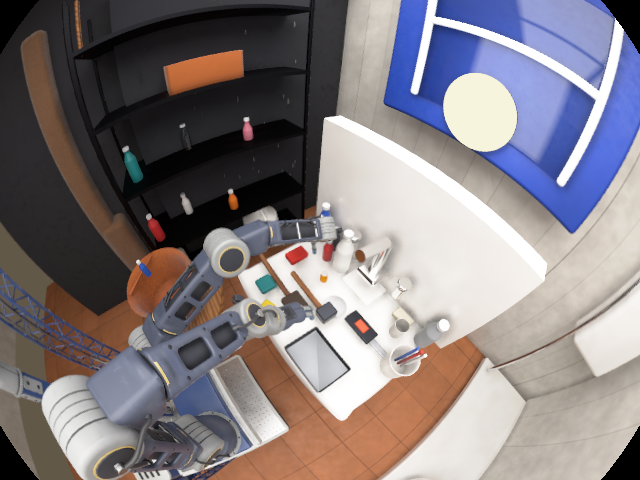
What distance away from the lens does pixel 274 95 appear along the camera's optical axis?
120.9 centimetres

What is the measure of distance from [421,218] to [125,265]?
6.757ft

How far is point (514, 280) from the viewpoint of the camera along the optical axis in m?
0.40

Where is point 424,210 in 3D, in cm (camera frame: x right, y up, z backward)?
(29.1, 8.2, -57.0)

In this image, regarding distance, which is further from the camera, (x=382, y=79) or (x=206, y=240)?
(x=382, y=79)

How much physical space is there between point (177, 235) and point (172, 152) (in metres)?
0.52

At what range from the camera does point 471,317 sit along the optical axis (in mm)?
554

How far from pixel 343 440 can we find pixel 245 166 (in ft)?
6.63

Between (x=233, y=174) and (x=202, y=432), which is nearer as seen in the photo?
(x=202, y=432)

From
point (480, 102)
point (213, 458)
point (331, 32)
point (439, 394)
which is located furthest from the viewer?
point (439, 394)

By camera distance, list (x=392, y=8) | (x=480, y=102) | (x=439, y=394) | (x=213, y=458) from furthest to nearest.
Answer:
(x=439, y=394) → (x=392, y=8) → (x=480, y=102) → (x=213, y=458)

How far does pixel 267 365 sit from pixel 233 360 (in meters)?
0.27

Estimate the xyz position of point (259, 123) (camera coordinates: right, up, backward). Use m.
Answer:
(-0.399, 0.768, -1.295)

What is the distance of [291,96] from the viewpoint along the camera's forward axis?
50.54 inches

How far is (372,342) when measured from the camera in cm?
73.3

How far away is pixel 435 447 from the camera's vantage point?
2.983ft

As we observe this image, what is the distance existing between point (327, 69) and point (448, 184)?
1489 mm

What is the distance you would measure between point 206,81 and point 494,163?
1308 mm

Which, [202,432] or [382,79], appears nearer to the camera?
[202,432]

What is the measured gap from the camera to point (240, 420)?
493 millimetres

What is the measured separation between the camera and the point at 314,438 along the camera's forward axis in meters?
1.06

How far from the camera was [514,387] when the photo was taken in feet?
3.78

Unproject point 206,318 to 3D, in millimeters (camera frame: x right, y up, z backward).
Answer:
(-624, -431, -1064)
